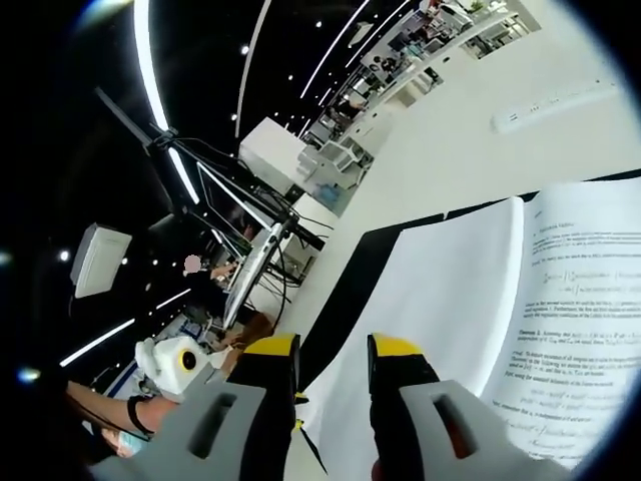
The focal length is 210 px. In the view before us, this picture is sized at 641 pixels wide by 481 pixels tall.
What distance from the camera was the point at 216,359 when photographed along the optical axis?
1245 millimetres

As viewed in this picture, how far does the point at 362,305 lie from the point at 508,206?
210mm

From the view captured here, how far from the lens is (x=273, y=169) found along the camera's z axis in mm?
4051

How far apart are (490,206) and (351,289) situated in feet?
0.745

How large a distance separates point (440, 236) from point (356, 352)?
0.530 ft

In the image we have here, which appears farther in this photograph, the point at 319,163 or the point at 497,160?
the point at 319,163

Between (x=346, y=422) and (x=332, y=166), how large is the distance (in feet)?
11.668

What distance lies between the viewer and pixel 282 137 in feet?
13.783

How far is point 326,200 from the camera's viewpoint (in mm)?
3922

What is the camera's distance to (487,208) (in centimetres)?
16.6

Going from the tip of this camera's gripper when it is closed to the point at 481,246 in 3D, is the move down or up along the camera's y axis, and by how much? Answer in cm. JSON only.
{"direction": "up", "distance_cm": 6.1}

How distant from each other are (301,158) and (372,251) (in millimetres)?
3737

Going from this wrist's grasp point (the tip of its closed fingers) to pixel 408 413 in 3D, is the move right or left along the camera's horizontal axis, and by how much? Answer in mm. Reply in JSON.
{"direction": "right", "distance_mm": 21}

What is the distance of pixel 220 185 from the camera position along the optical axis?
0.413m

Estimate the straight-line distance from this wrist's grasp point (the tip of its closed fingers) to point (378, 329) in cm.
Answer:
10.6

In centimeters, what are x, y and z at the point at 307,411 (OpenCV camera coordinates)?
(-2.7, 20.7, 20.3)

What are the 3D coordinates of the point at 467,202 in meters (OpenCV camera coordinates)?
(0.161, -0.049, 0.207)

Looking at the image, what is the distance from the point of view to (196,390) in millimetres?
161

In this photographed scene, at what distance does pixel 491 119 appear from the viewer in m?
0.228

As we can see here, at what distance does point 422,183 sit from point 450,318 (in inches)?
9.78

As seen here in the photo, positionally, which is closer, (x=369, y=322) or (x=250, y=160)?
(x=369, y=322)

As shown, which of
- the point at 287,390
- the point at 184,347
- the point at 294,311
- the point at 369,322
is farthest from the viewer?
the point at 294,311

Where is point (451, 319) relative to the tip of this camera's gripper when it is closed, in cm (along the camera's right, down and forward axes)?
(9.4, -0.2, 1.8)

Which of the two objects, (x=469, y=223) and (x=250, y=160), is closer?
(x=469, y=223)

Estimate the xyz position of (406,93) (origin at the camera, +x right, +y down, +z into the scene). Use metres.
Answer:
(1.041, -2.053, 2.201)

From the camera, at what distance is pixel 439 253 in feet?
0.666

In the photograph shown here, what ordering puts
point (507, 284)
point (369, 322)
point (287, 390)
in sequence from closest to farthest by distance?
1. point (287, 390)
2. point (507, 284)
3. point (369, 322)
